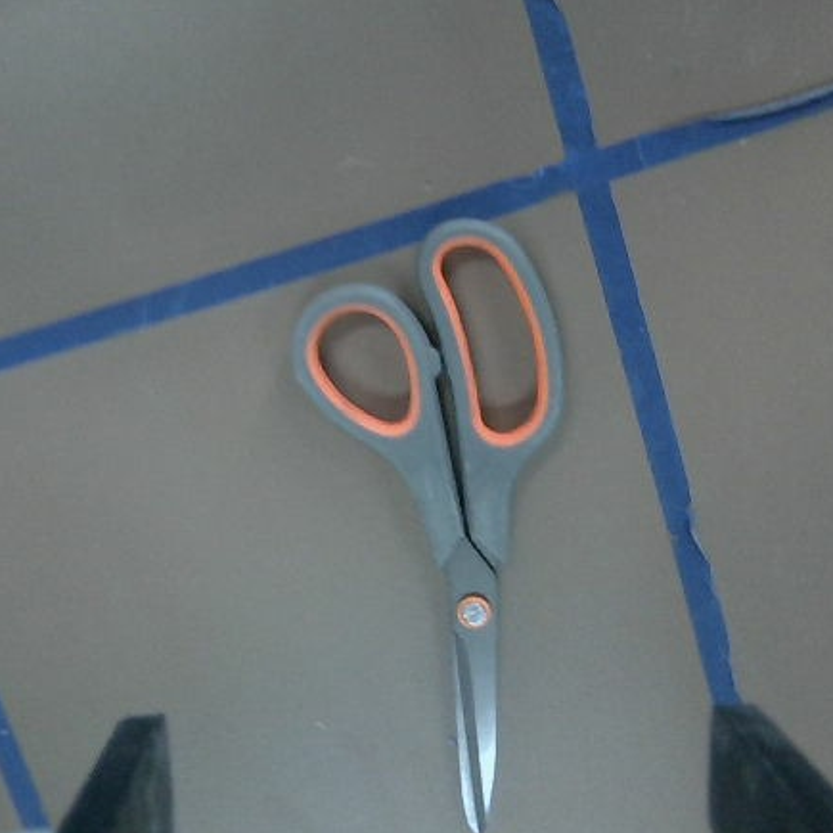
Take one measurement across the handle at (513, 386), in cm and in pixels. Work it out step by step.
True span ≈ 3.2 cm
Opposite edges: (454, 398), (561, 378)
Apparent span = √((561 - 454)² + (398 - 378)²) = 109 px
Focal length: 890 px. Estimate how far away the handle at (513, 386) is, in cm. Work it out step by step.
Distance = focal length × true span / apparent span = 890 × 3.2 / 109 = 26.1 cm
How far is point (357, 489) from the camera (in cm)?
28.3
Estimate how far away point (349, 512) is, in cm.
28.5
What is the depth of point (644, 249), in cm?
26.3
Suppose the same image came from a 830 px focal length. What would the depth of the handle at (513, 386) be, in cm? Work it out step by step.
Distance = focal length × true span / apparent span = 830 × 3.2 / 109 = 24.4 cm
